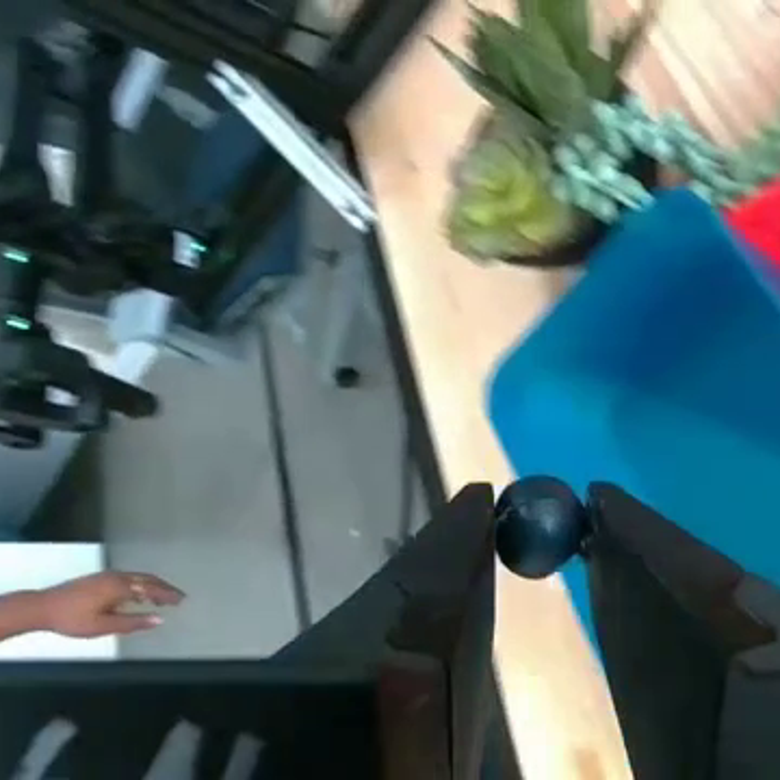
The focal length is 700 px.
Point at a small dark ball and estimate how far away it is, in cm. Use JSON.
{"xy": [542, 516], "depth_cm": 9.9}
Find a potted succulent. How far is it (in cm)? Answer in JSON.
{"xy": [534, 68], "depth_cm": 28.6}
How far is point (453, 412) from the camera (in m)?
0.432
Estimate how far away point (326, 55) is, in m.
0.592
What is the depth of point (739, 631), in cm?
6.2
